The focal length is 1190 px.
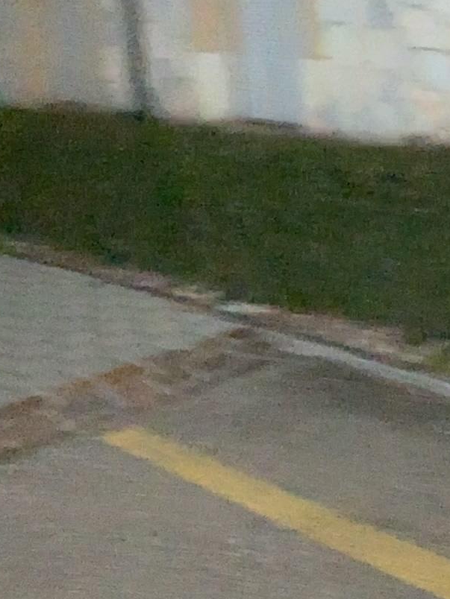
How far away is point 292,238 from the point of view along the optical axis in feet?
14.9

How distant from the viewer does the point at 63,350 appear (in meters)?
4.83

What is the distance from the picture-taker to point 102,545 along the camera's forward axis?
3362mm

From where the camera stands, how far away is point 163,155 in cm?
503

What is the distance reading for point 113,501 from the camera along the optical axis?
3636 mm

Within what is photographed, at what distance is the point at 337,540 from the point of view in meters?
3.22

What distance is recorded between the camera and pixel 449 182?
3891mm

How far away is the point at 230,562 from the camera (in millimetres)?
3173

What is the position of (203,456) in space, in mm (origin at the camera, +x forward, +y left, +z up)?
(3851, 69, -508)

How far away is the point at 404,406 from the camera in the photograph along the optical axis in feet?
13.3
